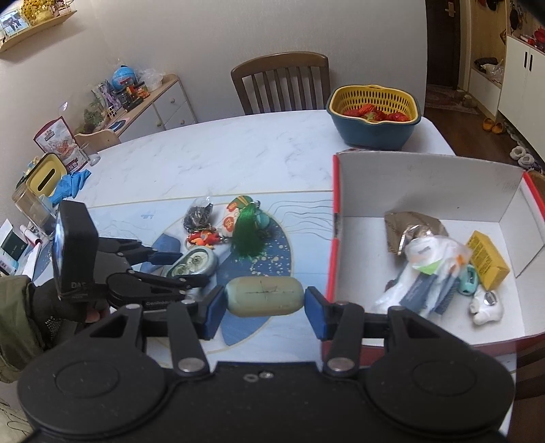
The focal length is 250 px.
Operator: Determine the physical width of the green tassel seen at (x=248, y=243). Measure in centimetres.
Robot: About 3.5 cm.
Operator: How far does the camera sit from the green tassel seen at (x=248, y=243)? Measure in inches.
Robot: Around 13.5 in.
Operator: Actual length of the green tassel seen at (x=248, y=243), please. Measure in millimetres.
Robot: Around 67 mm, longest side.
